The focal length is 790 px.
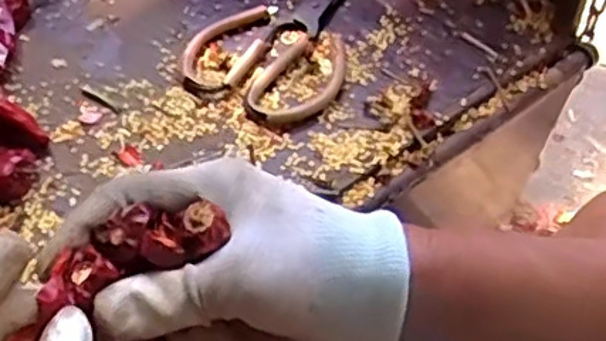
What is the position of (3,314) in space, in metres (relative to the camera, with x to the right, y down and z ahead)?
(-0.099, 0.048, 0.257)

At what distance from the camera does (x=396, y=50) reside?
0.573m

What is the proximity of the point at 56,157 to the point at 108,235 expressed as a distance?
23.4 cm

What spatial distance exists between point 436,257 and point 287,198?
0.203 ft

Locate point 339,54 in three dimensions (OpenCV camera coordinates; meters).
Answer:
(0.026, -0.083, 0.564)

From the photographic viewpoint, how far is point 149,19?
60.2cm

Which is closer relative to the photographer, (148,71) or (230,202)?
(230,202)

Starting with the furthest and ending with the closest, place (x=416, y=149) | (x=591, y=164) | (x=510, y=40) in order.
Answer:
(x=591, y=164)
(x=510, y=40)
(x=416, y=149)

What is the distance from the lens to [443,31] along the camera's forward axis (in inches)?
22.90

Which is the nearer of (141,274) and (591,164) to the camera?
(141,274)

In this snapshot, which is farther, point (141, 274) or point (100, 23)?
point (100, 23)

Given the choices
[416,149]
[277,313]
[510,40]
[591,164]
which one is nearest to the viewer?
[277,313]

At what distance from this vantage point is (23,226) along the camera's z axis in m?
0.481

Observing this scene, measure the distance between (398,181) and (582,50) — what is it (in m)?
0.175

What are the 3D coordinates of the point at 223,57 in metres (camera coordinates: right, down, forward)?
(-0.058, -0.082, 0.567)

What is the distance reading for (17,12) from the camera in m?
0.590

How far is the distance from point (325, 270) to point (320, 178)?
20.6 cm

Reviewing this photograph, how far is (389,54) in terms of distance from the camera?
0.570 metres

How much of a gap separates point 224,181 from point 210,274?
0.139 ft

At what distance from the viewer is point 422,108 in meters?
0.529

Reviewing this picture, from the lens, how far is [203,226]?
29.7 centimetres

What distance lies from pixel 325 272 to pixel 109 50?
0.345 metres

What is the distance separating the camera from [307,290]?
29.6cm
